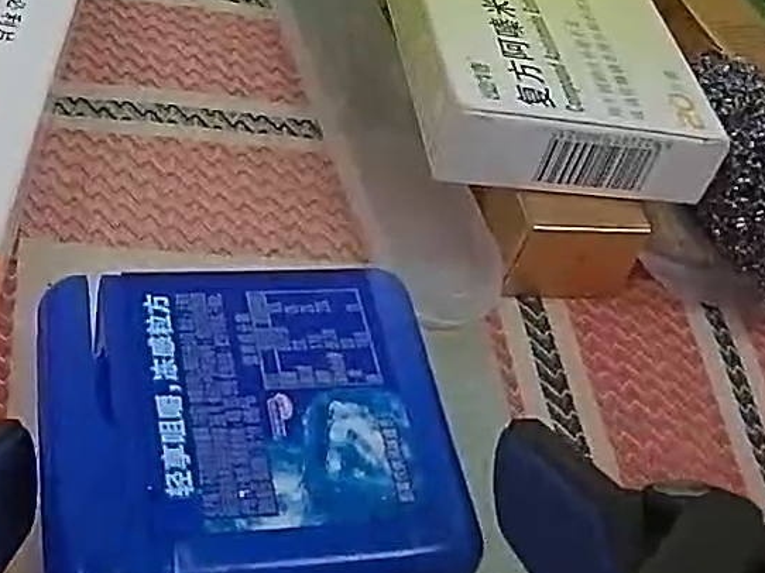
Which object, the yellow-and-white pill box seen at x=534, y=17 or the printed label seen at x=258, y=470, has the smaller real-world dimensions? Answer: The printed label.
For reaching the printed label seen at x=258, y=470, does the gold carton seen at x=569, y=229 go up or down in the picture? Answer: Down.
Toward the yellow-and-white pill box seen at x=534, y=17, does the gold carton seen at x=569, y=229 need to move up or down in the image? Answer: Up.
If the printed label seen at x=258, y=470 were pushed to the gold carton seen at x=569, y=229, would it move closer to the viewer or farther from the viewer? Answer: Farther.
